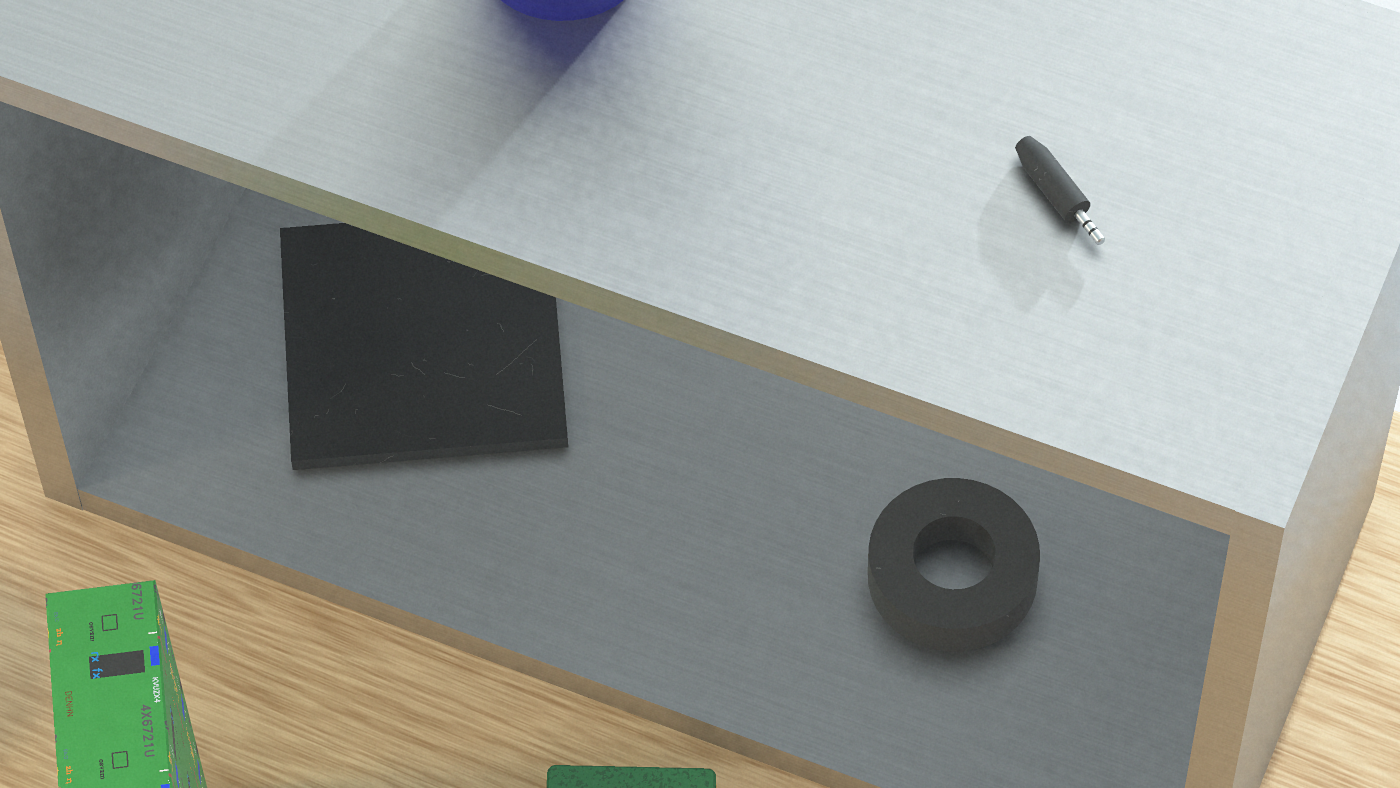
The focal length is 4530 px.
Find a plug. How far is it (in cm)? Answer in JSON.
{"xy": [1056, 185], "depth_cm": 149.0}
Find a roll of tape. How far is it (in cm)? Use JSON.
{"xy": [944, 607], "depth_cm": 173.5}
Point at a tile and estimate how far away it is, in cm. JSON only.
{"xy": [412, 354], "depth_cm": 180.9}
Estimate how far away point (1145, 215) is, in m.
1.496
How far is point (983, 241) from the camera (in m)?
1.491
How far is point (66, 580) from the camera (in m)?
1.787
